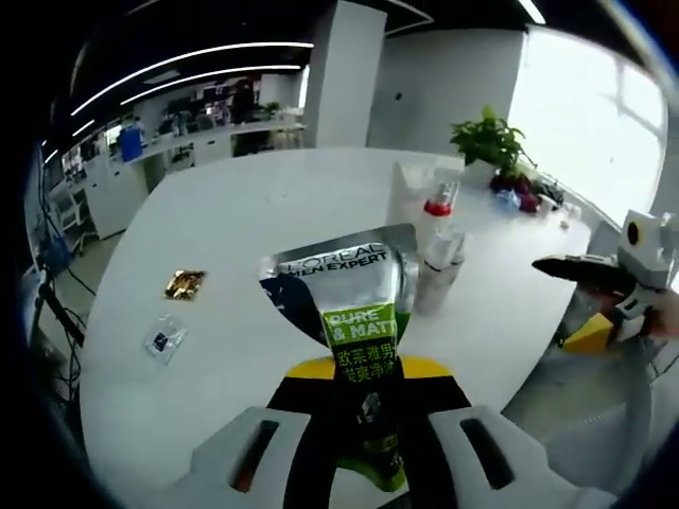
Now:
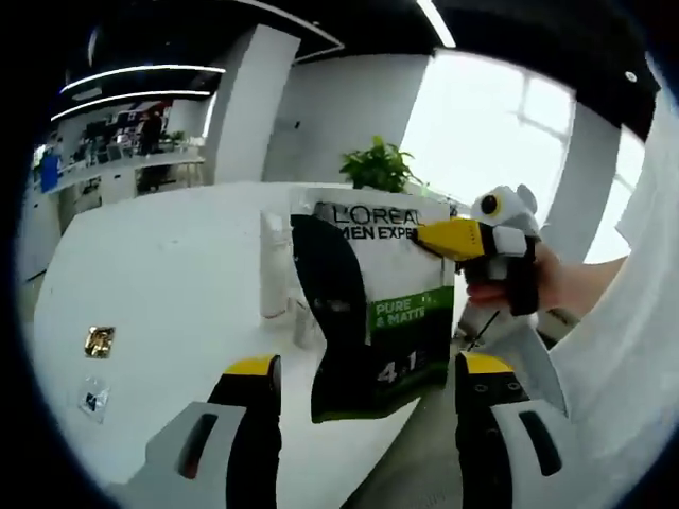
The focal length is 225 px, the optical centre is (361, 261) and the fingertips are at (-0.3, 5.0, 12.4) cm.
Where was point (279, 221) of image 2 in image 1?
[418, 173]
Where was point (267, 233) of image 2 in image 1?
[400, 184]
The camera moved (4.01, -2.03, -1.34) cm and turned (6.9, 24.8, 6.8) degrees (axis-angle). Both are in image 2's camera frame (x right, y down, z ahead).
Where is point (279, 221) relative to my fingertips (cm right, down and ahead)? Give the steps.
In image 1: (418, 173)
Lens distortion: too large to triangulate
Estimated depth: about 23.9 cm
Right of the camera: about -9.2 cm
Down from the camera: about -4.5 cm
Offset = (right, down, depth) - fingertips = (-9.2, -4.5, 23.9) - (-0.3, 5.0, 12.4) = (-8.9, -9.5, 11.5) cm
Would the fingertips close on that exact spot? no
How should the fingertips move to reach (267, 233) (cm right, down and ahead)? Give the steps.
In image 1: (400, 184)
Lens distortion: too large to triangulate
Estimated depth: about 23.5 cm
Right of the camera: about -10.5 cm
Down from the camera: about -3.1 cm
Offset = (right, down, depth) - fingertips = (-10.5, -3.1, 23.5) - (-0.3, 5.0, 12.4) = (-10.2, -8.1, 11.1) cm
Would the fingertips close on that exact spot? no
